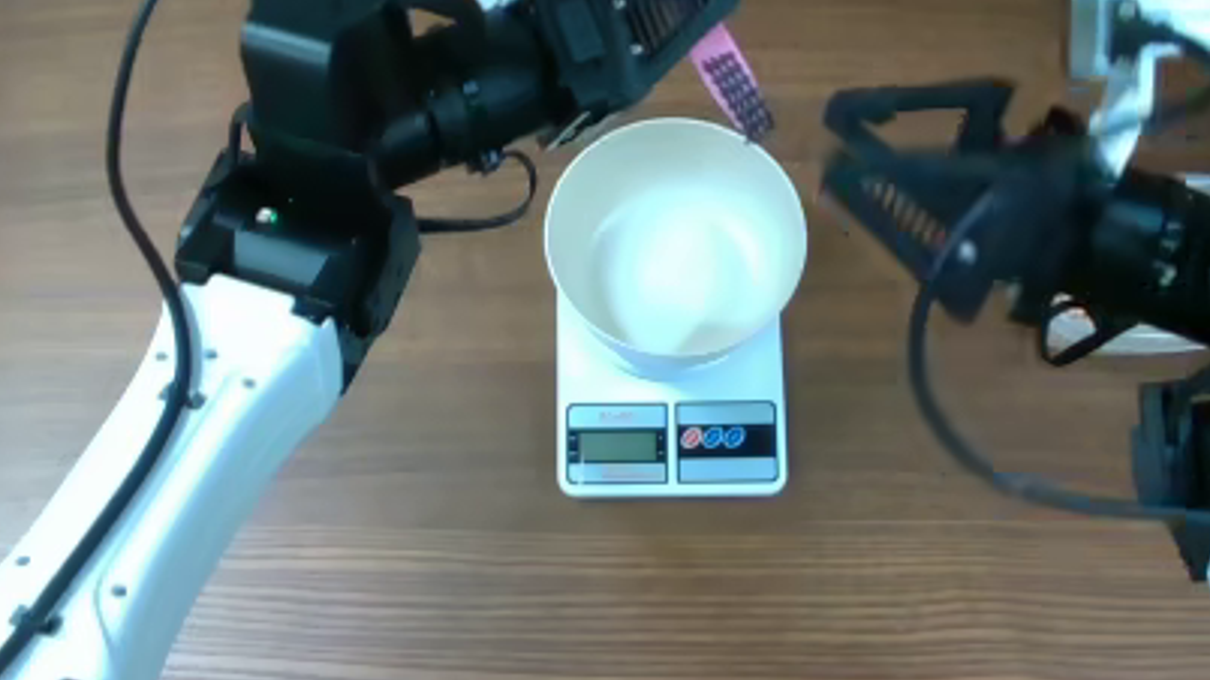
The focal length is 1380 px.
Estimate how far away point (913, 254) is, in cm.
52.0
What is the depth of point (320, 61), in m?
0.488
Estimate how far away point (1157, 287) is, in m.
0.544
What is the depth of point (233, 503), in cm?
49.8
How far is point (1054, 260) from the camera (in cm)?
52.4
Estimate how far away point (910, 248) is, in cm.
52.0
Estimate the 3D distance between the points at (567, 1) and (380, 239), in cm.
12.5
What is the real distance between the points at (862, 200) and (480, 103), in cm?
16.9
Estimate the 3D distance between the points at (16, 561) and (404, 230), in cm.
20.1
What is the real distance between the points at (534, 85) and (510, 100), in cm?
1.2
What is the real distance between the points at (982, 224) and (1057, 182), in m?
0.032
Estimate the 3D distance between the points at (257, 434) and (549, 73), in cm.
20.3
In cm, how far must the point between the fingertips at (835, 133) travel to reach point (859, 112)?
4.9
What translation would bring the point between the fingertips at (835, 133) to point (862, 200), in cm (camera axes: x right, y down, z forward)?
0.3, 3.5, -4.4
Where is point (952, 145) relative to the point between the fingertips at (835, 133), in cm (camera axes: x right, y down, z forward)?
3.3, 1.8, -6.2
